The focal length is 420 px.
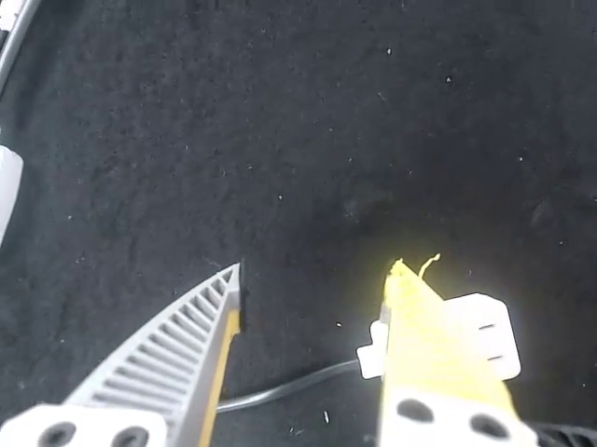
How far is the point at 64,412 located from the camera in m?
0.072

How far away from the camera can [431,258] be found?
0.178m

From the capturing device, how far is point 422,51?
185mm

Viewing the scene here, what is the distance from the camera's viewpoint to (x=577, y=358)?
0.178 meters

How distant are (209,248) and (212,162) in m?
0.035

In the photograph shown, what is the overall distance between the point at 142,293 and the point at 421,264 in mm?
114

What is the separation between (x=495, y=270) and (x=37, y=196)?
190 millimetres

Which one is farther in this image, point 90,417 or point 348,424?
point 348,424

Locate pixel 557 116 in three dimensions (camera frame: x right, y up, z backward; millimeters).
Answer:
(118, 44, -187)

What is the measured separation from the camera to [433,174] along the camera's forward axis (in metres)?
0.181

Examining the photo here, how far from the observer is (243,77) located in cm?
18.0

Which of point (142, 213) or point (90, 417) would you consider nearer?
point (90, 417)

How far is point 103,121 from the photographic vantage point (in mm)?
175

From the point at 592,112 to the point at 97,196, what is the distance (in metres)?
0.216

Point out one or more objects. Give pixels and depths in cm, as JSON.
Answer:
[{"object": "outlet socket", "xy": [490, 331], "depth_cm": 17.2}, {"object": "thin lead", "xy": [281, 386], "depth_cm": 17.0}]

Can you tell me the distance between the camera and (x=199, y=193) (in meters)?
0.174

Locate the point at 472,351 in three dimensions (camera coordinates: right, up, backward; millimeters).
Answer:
(37, -27, -85)
